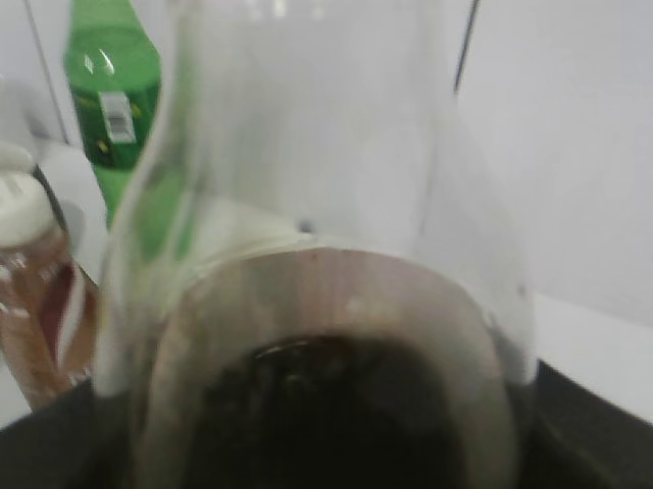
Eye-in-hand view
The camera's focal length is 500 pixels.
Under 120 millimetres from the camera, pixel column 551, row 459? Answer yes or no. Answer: Yes
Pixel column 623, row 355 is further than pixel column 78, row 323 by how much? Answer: 94 millimetres
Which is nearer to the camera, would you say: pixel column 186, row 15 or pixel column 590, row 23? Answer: Pixel column 590, row 23
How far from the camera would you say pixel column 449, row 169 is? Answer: 367 millimetres
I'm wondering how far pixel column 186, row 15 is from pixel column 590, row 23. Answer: 278 millimetres
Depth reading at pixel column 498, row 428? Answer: 80 millimetres
